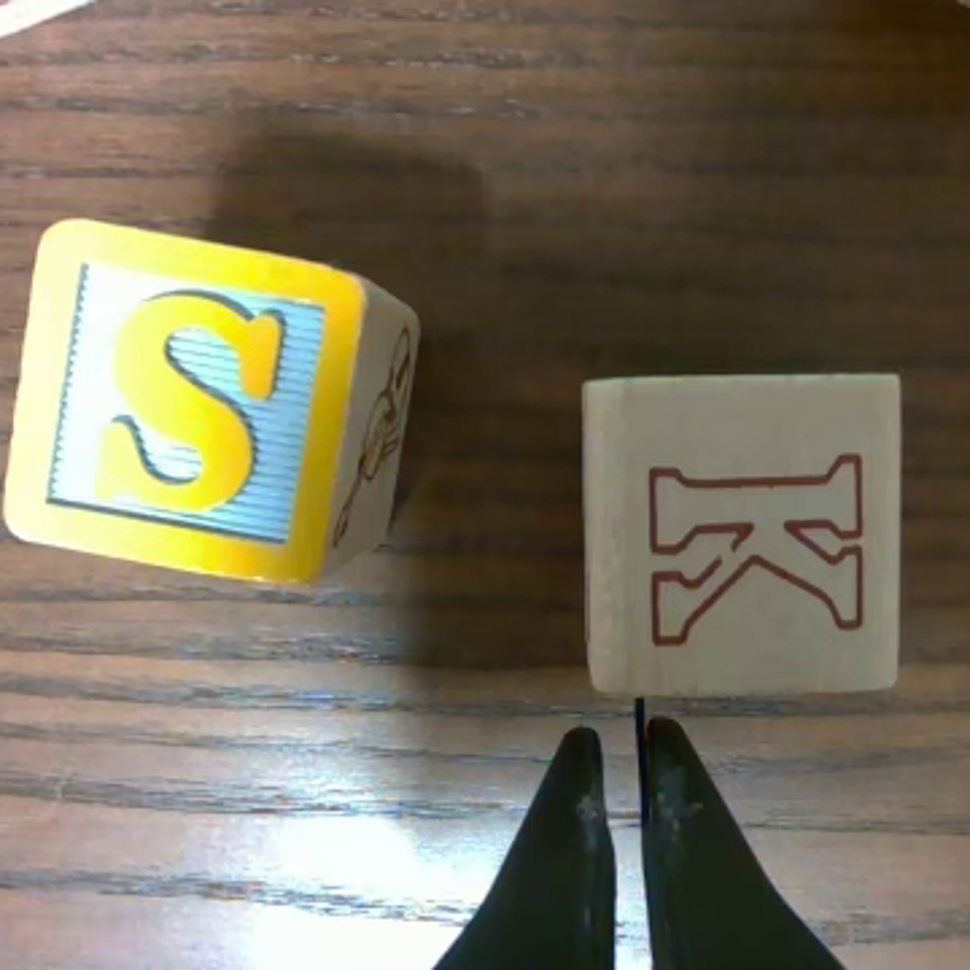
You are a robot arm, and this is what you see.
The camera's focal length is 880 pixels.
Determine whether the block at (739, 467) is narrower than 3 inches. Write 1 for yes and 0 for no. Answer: 1
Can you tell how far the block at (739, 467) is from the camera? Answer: 8.1 centimetres.
